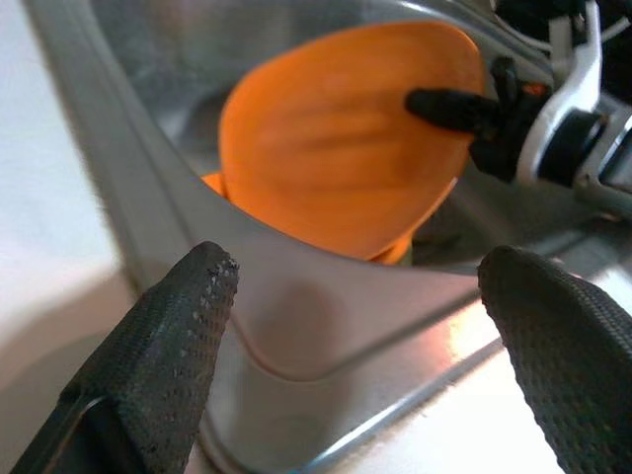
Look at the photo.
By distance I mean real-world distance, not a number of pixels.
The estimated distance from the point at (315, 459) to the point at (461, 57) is 31.8 cm.
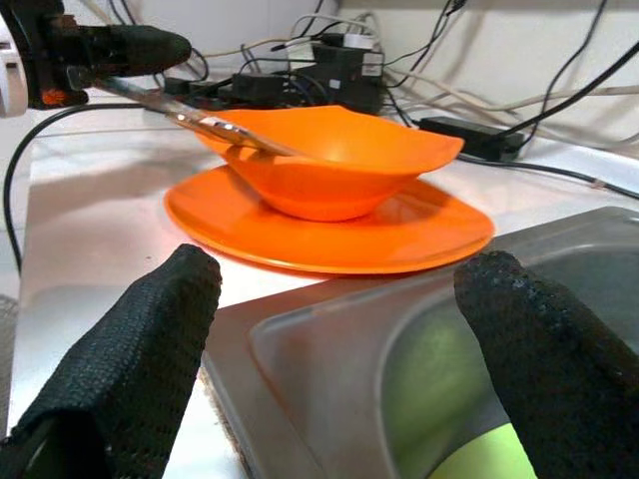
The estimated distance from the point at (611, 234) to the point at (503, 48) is 33.0 cm.
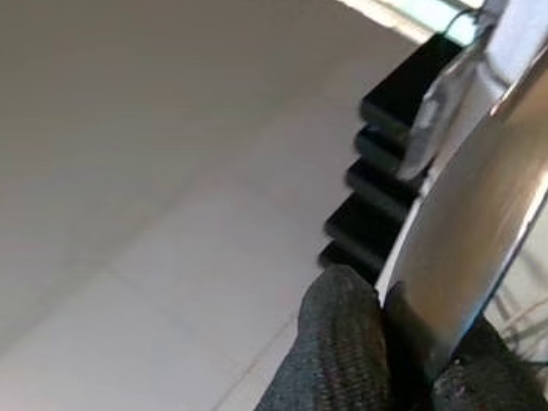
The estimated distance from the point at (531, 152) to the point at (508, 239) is 1.3 cm.
